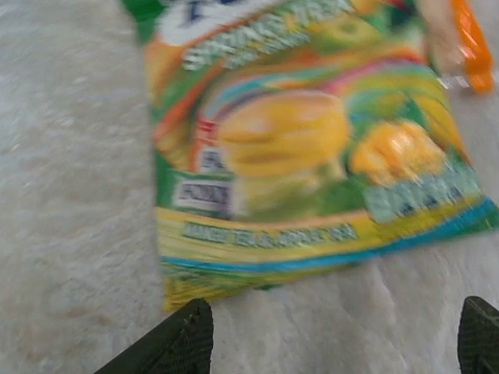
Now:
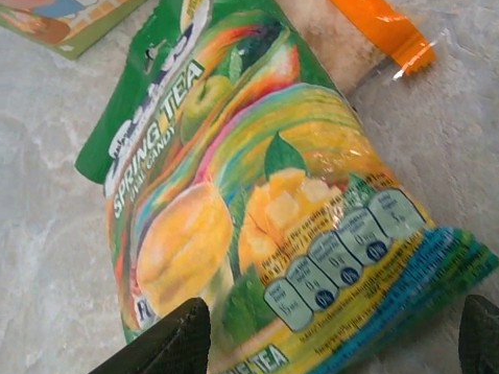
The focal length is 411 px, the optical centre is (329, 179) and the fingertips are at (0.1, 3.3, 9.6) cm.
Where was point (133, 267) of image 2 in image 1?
[207, 121]
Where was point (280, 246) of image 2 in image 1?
[392, 167]
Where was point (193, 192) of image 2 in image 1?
[317, 97]
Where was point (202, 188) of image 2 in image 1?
[327, 98]
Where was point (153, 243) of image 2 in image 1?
[254, 115]
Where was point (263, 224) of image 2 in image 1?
[382, 148]
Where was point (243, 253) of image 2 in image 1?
[358, 160]
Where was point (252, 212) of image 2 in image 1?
[373, 136]
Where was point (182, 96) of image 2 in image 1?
[325, 17]
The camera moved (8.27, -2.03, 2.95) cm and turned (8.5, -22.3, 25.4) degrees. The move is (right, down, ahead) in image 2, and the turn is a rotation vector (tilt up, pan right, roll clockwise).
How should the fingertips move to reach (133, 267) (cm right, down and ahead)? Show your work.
Match in image 1: (207, 121)
Lens distortion: small
Without the rotation = (207, 121) rotated by (-8.5, 22.3, -25.4) degrees = (367, 203)
Disparity in x = 367 - 133 = 234 px
Pixels from centre = 367 - 329 = 38 px
Depth = (focal length · move right - pixels from centre · move ahead) / disparity = (411 · 8.27 - 38 · 2.95) / 234 = (3398.97 - 112.1) / 234 = 3286.87 / 234 = 14.0 cm
Right of the camera = (x - centre x) · depth / focal length = (133 - 329) · 14.0 / 411 = -6.7 cm
Down from the camera = (y - centre y) · depth / focal length = (267 - 179) · 14.0 / 411 = 3.0 cm
From the fingertips = (right, down, depth) - fingertips = (-6.7, 3.0, 14.0) - (0.1, 3.3, 9.6) = (-6.8, -0.3, 4.4) cm
Would closing now pinch that exact spot? no
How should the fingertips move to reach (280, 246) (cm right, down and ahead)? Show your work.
Match in image 1: (392, 167)
Lens distortion: small
Without the rotation = (392, 167) rotated by (-8.5, 22.3, -25.4) degrees = (571, 161)
Disparity in x = 571 - 280 = 291 px
Pixels from centre = 571 - 329 = 242 px
Depth = (focal length · move right - pixels from centre · move ahead) / disparity = (411 · 8.27 - 242 · 2.95) / 291 = (3398.97 - 713.9) / 291 = 2685.07 / 291 = 9.2 cm
Right of the camera = (x - centre x) · depth / focal length = (280 - 329) · 9.2 / 411 = -1.1 cm
Down from the camera = (y - centre y) · depth / focal length = (246 - 179) · 9.2 / 411 = 1.5 cm
From the fingertips = (right, down, depth) - fingertips = (-1.1, 1.5, 9.2) - (0.1, 3.3, 9.6) = (-1.2, -1.8, -0.4) cm
Would closing now pinch that exact spot? maybe
